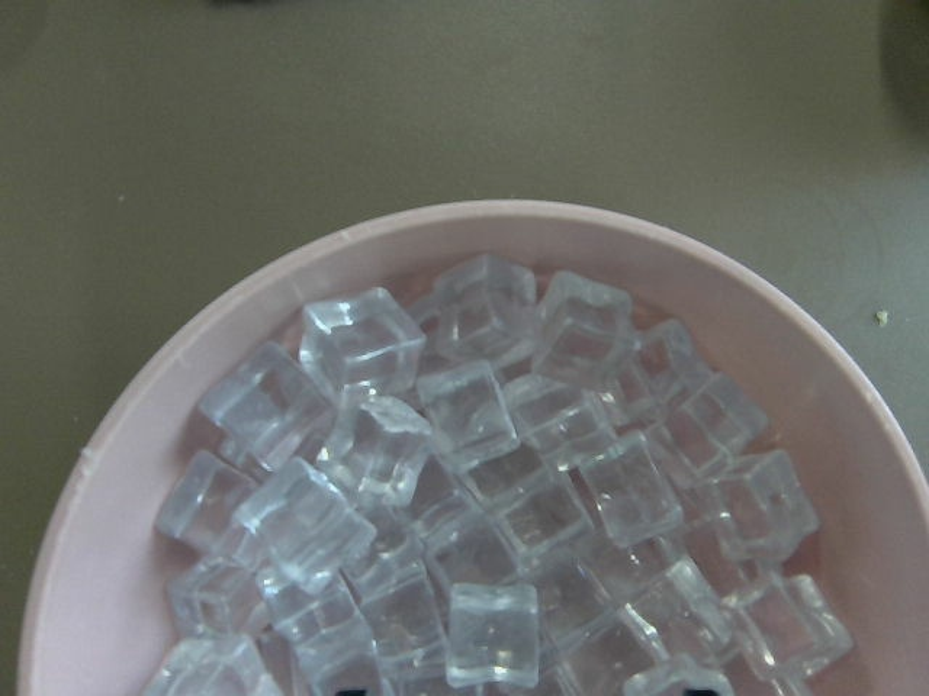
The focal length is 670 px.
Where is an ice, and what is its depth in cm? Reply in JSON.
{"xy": [491, 619], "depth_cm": 18.0}
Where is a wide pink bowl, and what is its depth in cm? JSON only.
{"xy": [97, 627], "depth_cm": 15.2}
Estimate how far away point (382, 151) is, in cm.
24.1
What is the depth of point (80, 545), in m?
0.141
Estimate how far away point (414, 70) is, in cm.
24.3
